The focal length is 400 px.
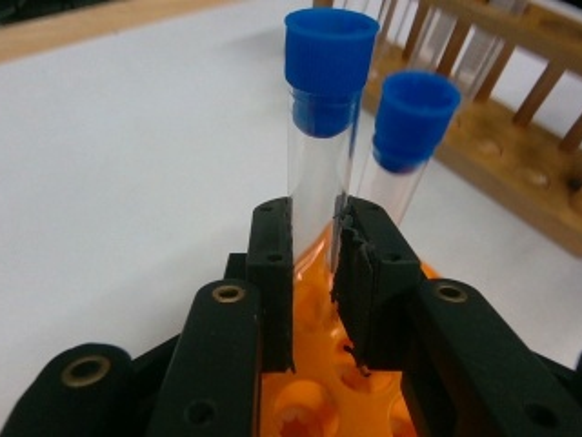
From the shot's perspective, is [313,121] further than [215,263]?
No

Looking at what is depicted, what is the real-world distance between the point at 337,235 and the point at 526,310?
14.8cm

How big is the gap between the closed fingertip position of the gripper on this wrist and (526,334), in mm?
128

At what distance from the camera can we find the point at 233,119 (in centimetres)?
25.5

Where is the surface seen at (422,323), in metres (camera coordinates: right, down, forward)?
(0.023, 0.018, 0.069)

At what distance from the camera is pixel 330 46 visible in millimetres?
57

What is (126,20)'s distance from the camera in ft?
1.192

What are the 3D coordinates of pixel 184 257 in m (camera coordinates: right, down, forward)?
(-0.051, 0.019, 0.188)

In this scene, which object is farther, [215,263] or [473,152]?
[473,152]

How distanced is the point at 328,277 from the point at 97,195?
161mm

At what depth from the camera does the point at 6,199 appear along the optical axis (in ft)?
0.654

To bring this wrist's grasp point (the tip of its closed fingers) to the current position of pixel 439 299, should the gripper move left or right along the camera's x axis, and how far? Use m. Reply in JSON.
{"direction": "right", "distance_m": 0.020}

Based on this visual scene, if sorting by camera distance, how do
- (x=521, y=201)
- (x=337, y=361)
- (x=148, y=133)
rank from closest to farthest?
(x=337, y=361), (x=521, y=201), (x=148, y=133)

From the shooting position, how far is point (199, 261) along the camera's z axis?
0.187m

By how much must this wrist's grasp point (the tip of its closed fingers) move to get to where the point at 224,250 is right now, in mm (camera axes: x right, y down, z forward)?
(-39, 9, 80)

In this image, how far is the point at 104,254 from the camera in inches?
7.28

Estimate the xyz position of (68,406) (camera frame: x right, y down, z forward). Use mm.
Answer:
(-30, 25, 51)

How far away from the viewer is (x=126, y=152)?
229 millimetres

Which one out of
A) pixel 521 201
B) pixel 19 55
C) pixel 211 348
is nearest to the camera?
pixel 211 348

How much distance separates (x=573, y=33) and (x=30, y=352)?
0.275m

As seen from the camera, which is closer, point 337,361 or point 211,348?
point 211,348

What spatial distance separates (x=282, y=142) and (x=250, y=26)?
0.492 ft

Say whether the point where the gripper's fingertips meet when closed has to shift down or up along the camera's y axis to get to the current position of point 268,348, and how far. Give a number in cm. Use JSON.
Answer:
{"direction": "down", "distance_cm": 2.1}

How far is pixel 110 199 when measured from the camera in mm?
205

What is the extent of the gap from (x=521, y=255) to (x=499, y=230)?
1.7 centimetres

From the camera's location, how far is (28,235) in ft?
0.614

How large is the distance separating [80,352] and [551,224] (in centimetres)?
22.6
